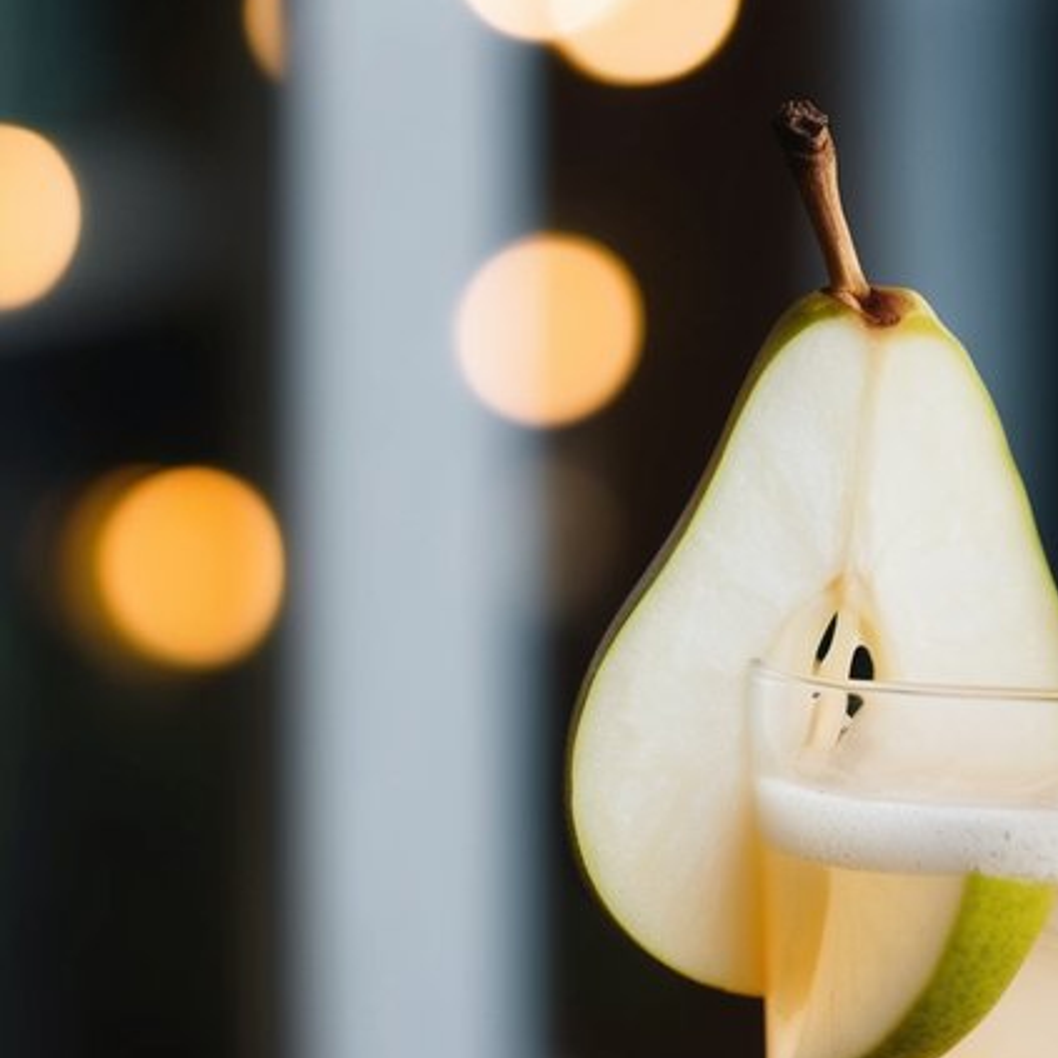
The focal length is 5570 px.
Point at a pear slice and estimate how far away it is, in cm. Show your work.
Pixel: (806, 581)
Endpoints: (724, 981), (826, 126)
Size in the image = √((826 − 724)² + (981 − 126)²) = 861 px
True size ≈ 8.2 cm
Depth = focal length × true size / size in the image = 5570 × 8.2 / 861 = 53.0 cm
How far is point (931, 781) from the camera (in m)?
0.520
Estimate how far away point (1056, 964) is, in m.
0.517
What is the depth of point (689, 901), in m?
0.543
